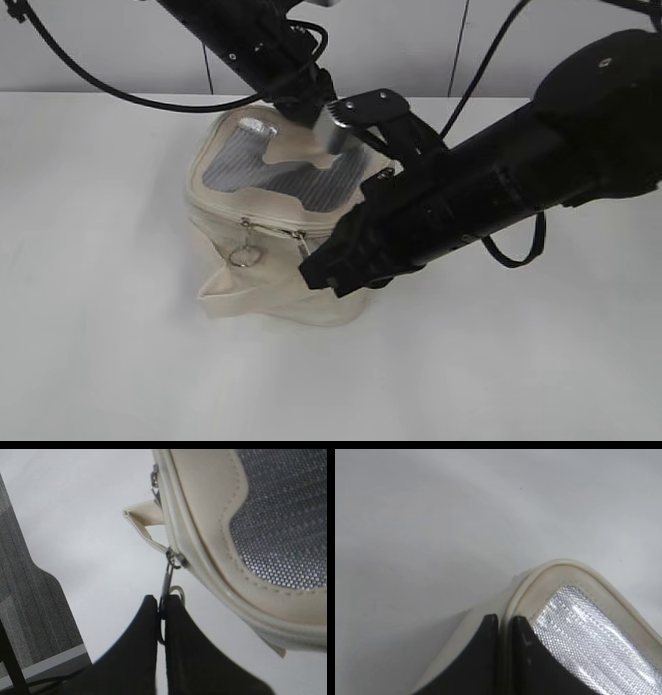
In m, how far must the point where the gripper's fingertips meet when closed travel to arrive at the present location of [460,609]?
0.153

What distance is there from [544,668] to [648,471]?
1.482 feet

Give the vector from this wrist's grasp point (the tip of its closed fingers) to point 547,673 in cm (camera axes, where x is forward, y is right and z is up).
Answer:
(-4.8, 1.1, 0.4)

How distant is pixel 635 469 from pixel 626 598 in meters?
0.220

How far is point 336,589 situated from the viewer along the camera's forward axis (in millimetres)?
242

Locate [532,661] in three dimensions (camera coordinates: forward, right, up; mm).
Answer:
(79, 11, -30)

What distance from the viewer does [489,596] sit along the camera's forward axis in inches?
10.98

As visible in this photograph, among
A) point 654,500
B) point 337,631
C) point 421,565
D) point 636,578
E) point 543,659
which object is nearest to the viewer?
point 543,659

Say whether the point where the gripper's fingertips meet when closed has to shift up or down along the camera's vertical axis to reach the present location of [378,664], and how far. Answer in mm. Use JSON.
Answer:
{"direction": "down", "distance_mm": 56}

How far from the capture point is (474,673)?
0.072 m

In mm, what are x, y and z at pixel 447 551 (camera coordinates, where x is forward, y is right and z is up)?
(281, -57, 13)

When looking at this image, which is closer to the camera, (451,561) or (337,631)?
(337,631)

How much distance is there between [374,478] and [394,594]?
13.4 centimetres

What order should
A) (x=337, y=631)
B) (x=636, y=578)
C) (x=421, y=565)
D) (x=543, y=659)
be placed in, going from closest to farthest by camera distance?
(x=543, y=659)
(x=337, y=631)
(x=421, y=565)
(x=636, y=578)

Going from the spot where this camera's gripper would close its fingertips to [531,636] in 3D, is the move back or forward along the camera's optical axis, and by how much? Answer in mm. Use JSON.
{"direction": "back", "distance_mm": 25}

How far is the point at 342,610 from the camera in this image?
0.238 meters

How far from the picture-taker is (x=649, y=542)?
0.370 meters

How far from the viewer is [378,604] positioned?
248mm

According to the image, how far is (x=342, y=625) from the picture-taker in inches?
9.23

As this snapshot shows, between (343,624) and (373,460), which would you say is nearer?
(343,624)

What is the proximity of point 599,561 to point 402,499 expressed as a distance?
258 millimetres

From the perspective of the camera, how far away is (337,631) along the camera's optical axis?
0.232 meters

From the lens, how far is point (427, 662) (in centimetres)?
24.3

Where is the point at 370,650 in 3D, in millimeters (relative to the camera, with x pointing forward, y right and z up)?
(234, -118, -80)

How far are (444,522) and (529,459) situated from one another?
0.157 meters

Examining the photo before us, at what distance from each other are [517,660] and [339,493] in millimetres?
274
